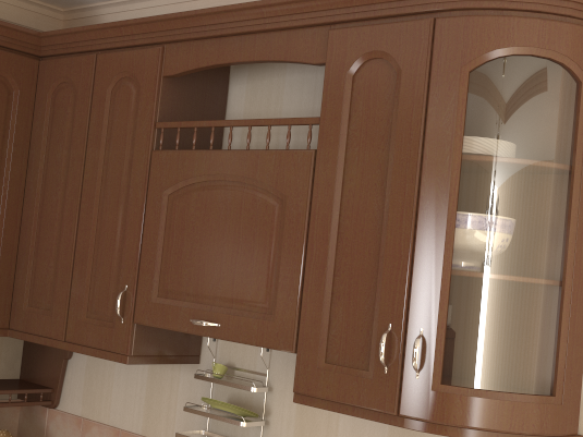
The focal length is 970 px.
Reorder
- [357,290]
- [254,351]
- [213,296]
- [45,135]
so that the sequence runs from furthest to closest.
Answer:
[45,135] → [254,351] → [213,296] → [357,290]

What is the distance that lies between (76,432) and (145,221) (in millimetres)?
977

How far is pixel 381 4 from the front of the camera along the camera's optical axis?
2331 mm

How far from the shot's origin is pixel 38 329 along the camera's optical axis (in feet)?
10.0

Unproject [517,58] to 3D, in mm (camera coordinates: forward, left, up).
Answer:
(2192, -496, 355)

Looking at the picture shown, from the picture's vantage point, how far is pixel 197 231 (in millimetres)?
2659

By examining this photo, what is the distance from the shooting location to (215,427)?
2948 millimetres

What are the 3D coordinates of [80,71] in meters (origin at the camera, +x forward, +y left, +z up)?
(3.05, 0.68, 0.47)

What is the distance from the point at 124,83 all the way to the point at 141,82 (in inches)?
3.2

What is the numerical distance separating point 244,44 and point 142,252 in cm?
67

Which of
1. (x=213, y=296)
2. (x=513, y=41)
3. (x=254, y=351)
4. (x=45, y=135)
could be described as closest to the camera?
(x=513, y=41)

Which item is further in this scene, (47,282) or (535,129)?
(47,282)

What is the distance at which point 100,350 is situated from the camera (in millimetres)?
2856

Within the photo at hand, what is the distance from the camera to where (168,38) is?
2797 millimetres

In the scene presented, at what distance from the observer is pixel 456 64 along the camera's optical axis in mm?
2209

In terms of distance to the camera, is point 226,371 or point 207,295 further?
point 226,371

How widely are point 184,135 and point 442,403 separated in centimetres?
119

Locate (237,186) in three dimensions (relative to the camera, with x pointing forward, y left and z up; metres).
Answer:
(2.59, 0.15, 0.08)

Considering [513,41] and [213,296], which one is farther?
[213,296]

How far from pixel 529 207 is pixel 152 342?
1213 millimetres

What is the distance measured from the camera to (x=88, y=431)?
3.30 m

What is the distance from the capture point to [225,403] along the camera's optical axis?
8.95ft

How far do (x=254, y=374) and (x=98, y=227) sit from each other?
0.65 m
